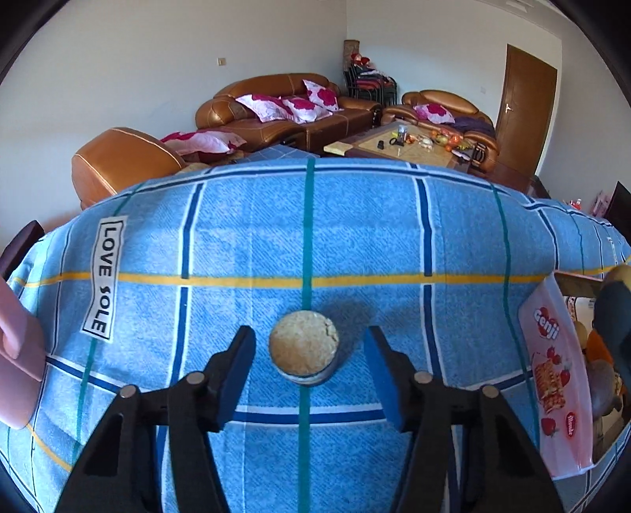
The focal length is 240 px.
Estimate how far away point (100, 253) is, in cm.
13.9
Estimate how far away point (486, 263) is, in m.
0.14
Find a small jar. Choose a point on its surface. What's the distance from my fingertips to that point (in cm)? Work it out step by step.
Where the fingertips would meet: at (308, 332), depth: about 13.1 cm
Small jar: at (304, 351), depth: about 10.4 cm
Ahead = object depth - fingertip depth = 10.4 - 13.1 = -2.7 cm
Right of the fingertips: about -0.2 cm
Down from the fingertips: about 0.2 cm
Total distance = sqrt(ahead^2 + right^2 + down^2) = sqrt((-2.7)^2 + (-0.2)^2 + 0.2^2) = 2.7 cm
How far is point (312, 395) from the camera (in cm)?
11.7
